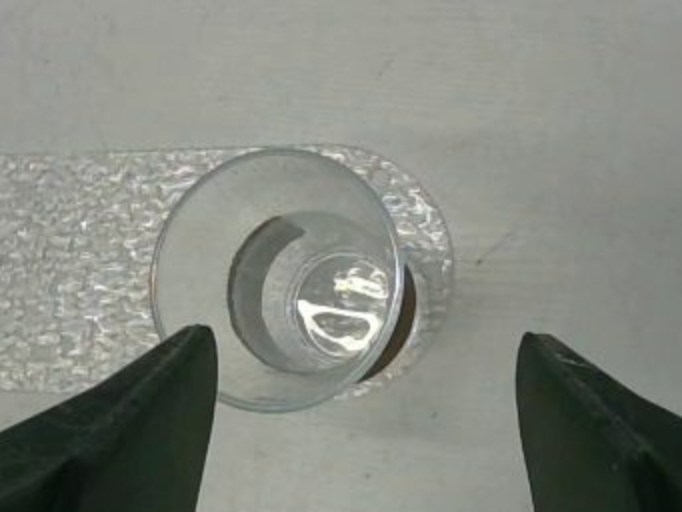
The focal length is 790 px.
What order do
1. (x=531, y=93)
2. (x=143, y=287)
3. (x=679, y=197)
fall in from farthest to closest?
(x=143, y=287) > (x=531, y=93) > (x=679, y=197)

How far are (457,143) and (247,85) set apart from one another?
0.347 ft

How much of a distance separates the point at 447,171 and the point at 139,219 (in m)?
0.149

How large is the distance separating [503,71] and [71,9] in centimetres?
22.4

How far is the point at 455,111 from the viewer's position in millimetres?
355

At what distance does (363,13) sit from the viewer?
0.372 meters

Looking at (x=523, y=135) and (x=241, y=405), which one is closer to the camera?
(x=241, y=405)

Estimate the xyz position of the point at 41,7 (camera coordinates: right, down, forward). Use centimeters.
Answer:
(-15.6, -13.0, 41.4)

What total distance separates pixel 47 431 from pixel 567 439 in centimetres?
6.9

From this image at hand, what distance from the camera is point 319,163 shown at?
245mm

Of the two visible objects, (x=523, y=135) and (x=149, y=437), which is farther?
(x=523, y=135)

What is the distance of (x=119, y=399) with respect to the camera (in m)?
0.106

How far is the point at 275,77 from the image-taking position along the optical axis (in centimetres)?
37.8

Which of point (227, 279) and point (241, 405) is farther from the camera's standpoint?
point (227, 279)

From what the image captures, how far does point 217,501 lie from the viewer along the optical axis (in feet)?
1.162

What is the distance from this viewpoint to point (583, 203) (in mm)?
335

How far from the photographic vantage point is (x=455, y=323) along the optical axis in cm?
34.1

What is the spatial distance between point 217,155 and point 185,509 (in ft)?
0.872

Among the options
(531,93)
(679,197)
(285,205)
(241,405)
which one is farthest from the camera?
(531,93)

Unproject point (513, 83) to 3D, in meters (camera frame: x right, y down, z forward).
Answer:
(0.078, -0.078, 0.350)

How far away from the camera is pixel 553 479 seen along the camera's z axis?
0.389 ft

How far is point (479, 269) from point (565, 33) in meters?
0.113

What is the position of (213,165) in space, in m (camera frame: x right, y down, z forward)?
(-0.060, -0.043, 0.378)
